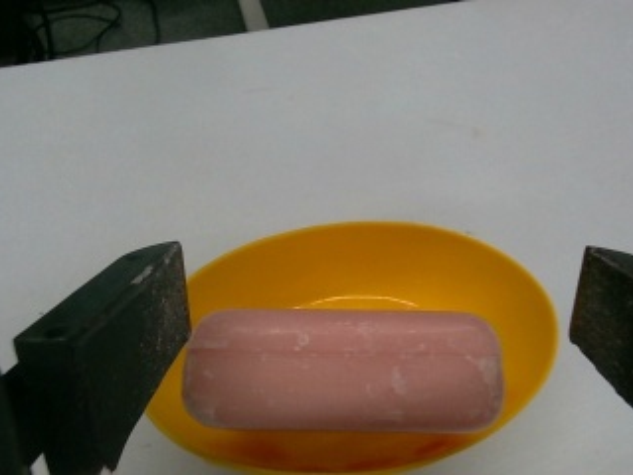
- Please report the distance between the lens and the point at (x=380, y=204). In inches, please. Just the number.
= 8.6
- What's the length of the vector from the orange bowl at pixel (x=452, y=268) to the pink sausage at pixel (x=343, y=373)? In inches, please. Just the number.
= 2.8
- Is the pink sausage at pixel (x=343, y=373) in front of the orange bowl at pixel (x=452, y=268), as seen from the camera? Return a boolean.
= true
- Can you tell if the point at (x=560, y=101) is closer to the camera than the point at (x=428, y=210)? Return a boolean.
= false
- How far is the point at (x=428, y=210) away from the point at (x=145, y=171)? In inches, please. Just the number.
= 5.8
